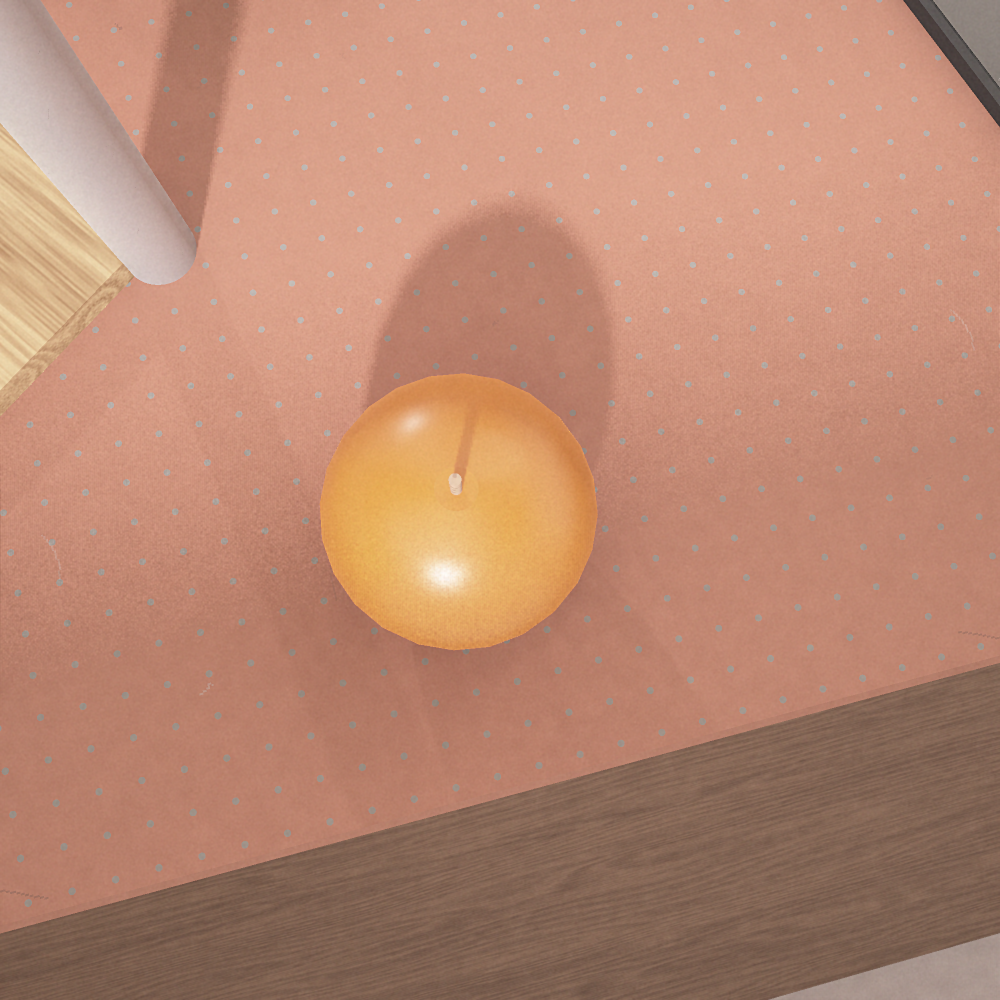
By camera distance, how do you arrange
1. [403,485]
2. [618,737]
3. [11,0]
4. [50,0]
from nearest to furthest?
[11,0]
[403,485]
[618,737]
[50,0]

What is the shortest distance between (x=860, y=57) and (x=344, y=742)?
23.8 centimetres

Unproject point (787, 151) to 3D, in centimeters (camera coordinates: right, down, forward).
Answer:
(8.1, -9.8, 28.6)

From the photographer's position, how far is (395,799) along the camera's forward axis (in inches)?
10.00

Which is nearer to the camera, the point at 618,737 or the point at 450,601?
the point at 450,601

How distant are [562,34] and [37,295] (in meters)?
0.161

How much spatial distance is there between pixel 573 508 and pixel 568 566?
0.50 inches

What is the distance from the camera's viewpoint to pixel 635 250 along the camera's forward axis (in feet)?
0.918

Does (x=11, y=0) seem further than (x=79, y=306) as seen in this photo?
No

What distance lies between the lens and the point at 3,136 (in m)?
0.272

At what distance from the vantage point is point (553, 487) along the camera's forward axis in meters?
0.214

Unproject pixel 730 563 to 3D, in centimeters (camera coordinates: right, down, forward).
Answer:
(6.0, 1.7, 26.6)

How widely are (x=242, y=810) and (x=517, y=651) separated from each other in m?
0.079

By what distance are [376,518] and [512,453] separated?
31 millimetres

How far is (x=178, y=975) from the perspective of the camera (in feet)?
3.094

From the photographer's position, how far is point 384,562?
211mm

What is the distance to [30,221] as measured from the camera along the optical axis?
268mm

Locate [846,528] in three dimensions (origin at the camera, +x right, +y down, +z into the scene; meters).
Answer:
(0.091, 0.007, 0.268)

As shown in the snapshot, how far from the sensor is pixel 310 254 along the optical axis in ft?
0.911

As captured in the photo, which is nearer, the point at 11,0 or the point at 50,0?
the point at 11,0

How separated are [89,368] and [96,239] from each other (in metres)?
0.034

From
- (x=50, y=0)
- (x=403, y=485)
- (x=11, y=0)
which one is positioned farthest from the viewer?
(x=50, y=0)

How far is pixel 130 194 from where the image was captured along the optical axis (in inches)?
9.12
